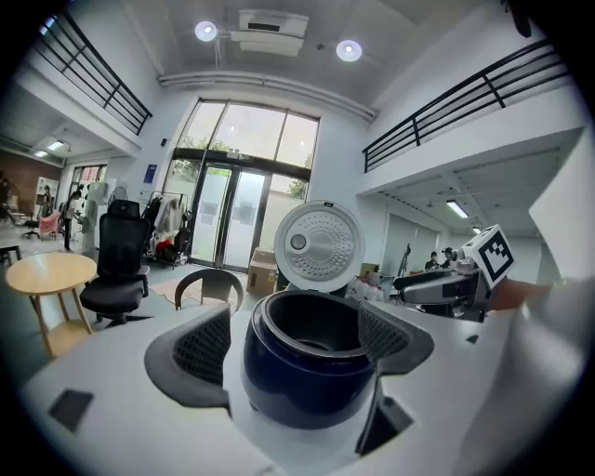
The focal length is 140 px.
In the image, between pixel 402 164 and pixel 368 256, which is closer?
pixel 402 164

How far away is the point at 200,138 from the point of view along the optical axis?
10.741 ft

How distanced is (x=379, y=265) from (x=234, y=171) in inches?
212.35

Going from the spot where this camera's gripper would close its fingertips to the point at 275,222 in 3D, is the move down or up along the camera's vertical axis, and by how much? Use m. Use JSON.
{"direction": "up", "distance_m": 0.438}

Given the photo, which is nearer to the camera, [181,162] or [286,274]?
[286,274]

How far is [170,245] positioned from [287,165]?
3787mm

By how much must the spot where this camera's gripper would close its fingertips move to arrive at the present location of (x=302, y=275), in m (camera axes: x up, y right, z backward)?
(-0.073, 0.007, -0.334)

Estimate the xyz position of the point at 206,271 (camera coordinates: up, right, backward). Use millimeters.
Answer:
(-366, -955, -1324)

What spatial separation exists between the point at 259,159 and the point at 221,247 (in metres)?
2.707

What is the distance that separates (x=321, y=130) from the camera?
379.4cm

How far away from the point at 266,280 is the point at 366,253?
10.383 feet

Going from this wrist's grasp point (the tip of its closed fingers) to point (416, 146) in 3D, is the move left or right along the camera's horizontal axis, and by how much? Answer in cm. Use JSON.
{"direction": "right", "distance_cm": 245.5}

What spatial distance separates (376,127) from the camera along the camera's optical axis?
11.830ft

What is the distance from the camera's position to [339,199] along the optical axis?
3953 millimetres

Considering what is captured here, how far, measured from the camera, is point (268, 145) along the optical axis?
146.97 inches

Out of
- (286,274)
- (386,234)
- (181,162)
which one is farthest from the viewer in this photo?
(386,234)

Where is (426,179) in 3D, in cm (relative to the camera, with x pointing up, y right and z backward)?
(132.9, 301.8, -253.3)

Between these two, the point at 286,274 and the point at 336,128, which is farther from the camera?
the point at 336,128

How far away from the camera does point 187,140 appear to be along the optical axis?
318.8 centimetres

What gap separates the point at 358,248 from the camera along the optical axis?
17.50 inches

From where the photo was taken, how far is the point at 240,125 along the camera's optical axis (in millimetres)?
3526

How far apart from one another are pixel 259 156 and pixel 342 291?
13.603 ft

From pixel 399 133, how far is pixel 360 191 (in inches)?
73.11

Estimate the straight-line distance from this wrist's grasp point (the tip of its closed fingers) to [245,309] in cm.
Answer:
259.3

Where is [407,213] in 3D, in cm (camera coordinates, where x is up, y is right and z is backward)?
(86.1, 410.9, -451.2)

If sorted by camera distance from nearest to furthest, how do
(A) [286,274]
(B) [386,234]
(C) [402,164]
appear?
(A) [286,274] → (C) [402,164] → (B) [386,234]

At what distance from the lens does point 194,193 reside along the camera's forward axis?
3348 millimetres
